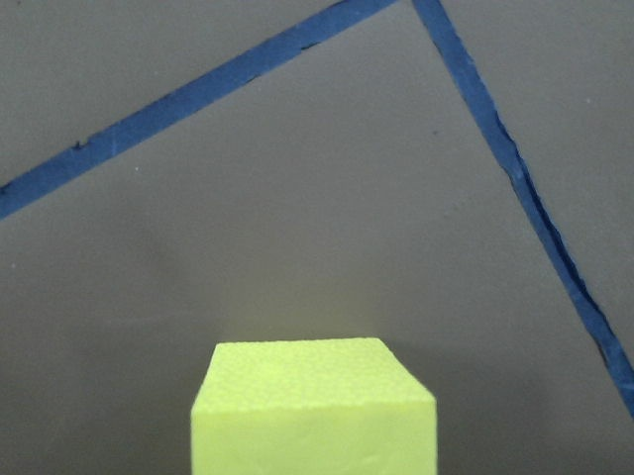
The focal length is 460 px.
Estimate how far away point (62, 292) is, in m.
0.162
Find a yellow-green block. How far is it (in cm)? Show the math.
Pixel: (309, 406)
Edge pixels: (193, 406), (435, 406)
Span in pixels = 435 - 193 = 242 px
True span ≈ 5.6 cm
Depth = focal length · true span / span in pixels = 460 · 5.6 / 242 = 10.6 cm
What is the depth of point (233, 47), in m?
0.165
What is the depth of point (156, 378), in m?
0.166
